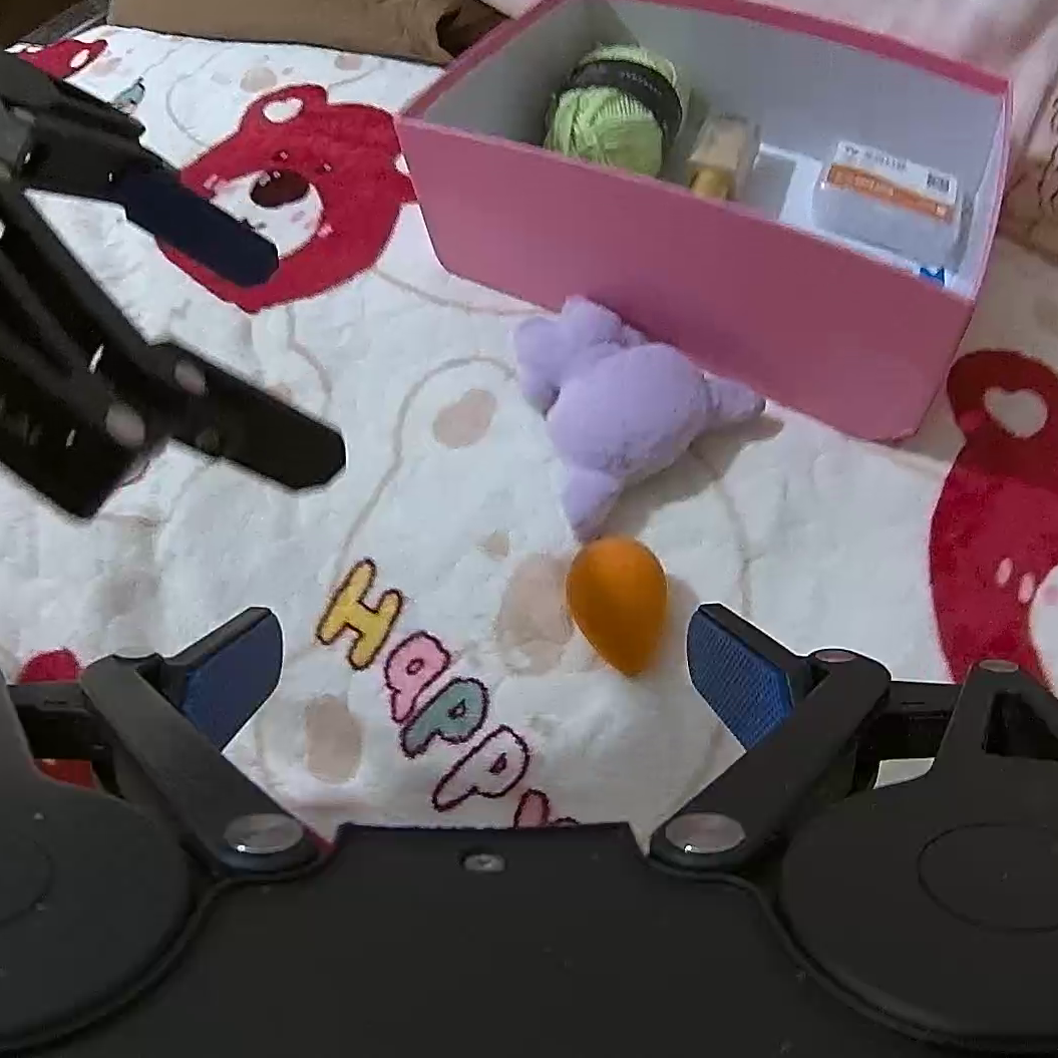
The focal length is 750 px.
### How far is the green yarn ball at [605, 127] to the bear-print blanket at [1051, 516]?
313 mm

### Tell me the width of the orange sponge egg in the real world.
39 mm

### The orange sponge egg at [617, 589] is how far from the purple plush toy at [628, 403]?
83 mm

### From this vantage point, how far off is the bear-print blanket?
273 mm

